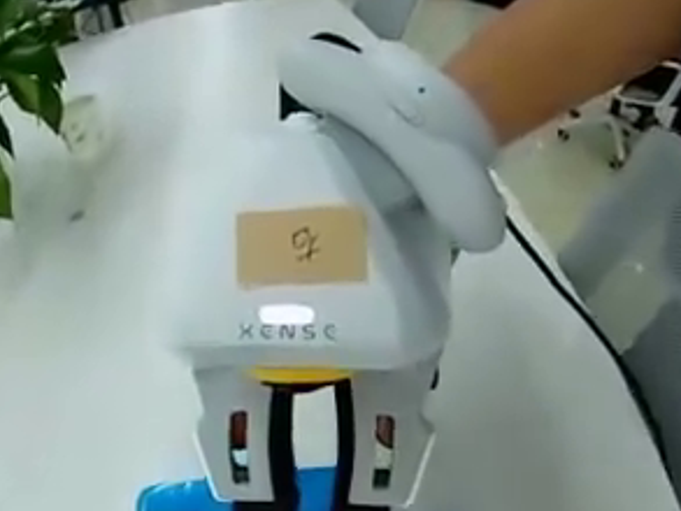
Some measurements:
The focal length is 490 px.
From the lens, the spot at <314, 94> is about 10.2 centimetres away.
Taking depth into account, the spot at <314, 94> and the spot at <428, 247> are 4.3 centimetres apart.
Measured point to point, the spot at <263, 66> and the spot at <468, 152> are 85.3 centimetres apart.
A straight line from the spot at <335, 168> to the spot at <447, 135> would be 2.3 centimetres long.
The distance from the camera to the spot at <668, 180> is 33.7 centimetres.
